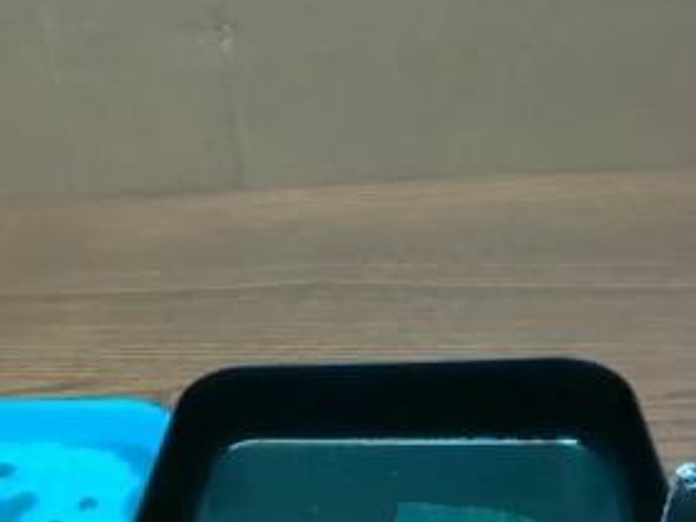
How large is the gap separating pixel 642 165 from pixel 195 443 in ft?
1.361

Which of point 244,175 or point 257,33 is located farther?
point 244,175

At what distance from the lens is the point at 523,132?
61.2 centimetres

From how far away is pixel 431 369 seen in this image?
1.173 feet

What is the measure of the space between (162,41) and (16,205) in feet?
0.644

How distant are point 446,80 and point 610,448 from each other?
1.090ft

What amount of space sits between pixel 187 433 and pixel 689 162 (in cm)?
43.8

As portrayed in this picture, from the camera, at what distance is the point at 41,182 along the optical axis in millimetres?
670

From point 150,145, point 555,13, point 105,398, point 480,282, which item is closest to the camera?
point 105,398

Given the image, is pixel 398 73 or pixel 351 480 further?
pixel 398 73

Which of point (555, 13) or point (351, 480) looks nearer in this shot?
point (351, 480)

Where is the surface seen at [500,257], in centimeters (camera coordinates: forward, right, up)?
(51.6, 9.4, 0.3)

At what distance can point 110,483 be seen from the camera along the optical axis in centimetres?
36.2

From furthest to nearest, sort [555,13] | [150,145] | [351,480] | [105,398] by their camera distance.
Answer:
1. [150,145]
2. [555,13]
3. [105,398]
4. [351,480]

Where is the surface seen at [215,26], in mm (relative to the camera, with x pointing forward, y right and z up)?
(594, -101, 178)

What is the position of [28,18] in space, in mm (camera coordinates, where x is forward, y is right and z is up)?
(603, -252, 191)

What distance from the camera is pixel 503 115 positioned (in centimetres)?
60.7

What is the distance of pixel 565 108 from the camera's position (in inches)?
23.62

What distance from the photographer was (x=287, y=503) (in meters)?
0.342

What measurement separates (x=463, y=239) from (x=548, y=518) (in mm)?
243

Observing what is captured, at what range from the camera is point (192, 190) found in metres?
0.659

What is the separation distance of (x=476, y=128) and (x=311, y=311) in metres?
0.221

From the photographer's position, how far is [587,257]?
507 millimetres
